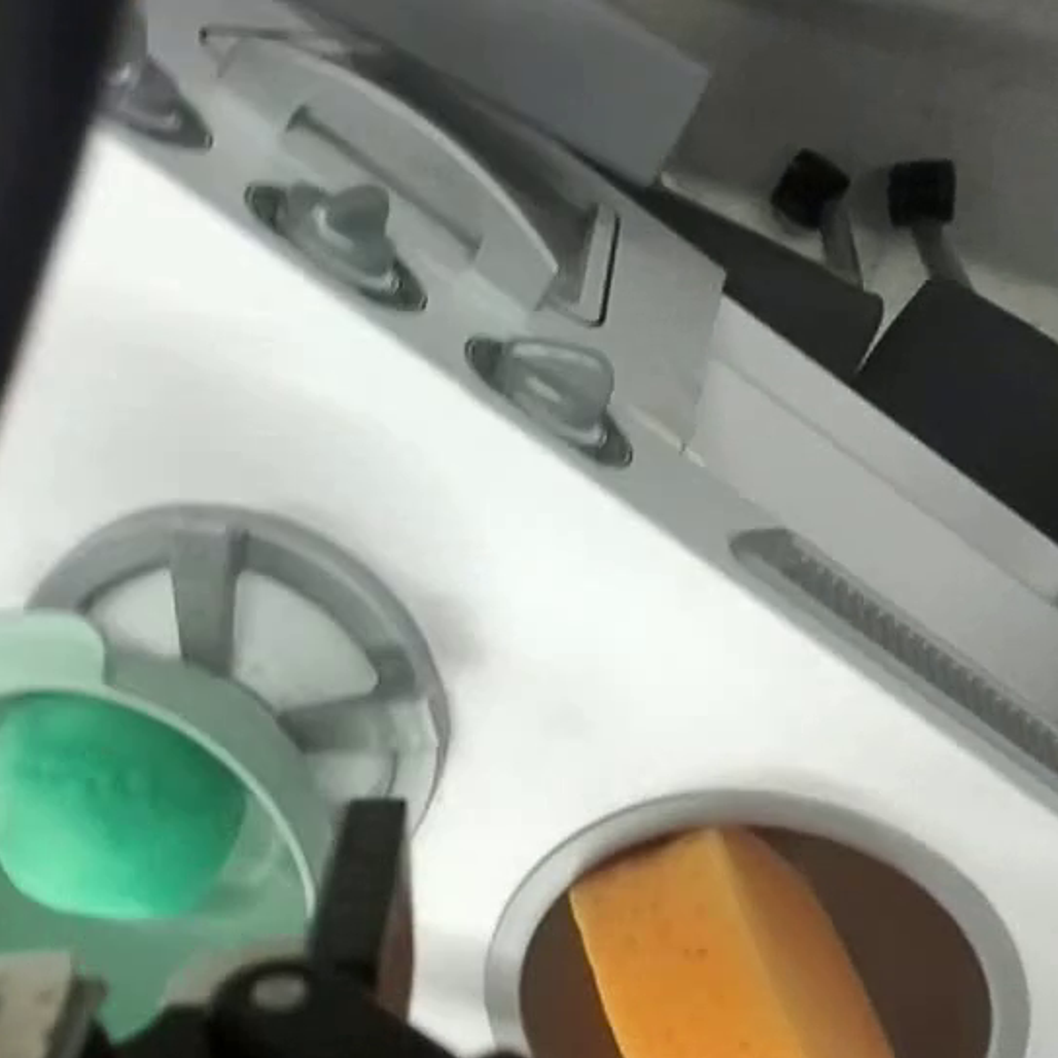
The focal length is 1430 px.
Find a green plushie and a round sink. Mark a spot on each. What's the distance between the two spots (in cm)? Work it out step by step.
Green plushie: pixel (107, 798), depth ≈ 33.8 cm
Round sink: pixel (1008, 975), depth ≈ 41.8 cm
Difference across the image ≈ 24.6 cm
Depth difference = 41.8 − 33.8 = 8.0 cm
Straight-line distance = √(difference across the image² + depth difference²) = √(24.6² + 8.0²) = 25.9 cm
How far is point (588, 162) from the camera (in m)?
0.598
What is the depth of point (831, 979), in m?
0.398
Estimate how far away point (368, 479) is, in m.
0.381
